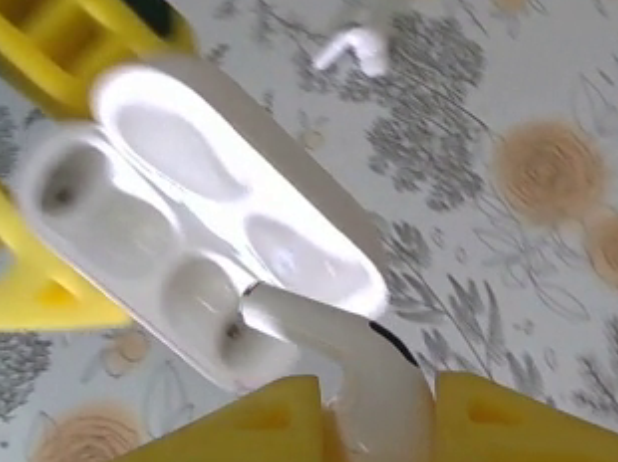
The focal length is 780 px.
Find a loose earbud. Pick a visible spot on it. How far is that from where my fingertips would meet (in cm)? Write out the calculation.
Where the fingertips would meet: at (376, 417), depth ≈ 9.3 cm
Loose earbud: at (357, 52), depth ≈ 31.0 cm
Forward = object depth - fingertip depth = 31.0 - 9.3 = 21.7 cm
Right of the fingertips ≈ -0.5 cm
Down from the fingertips ≈ -6.3 cm
Straight-line distance = sqrt(forward^2 + right^2 + down^2) = sqrt(21.7^2 + (-0.5)^2 + (-6.3)^2) = 22.6 cm
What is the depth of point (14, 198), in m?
0.124
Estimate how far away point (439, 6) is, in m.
0.328
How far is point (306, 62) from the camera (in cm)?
31.9
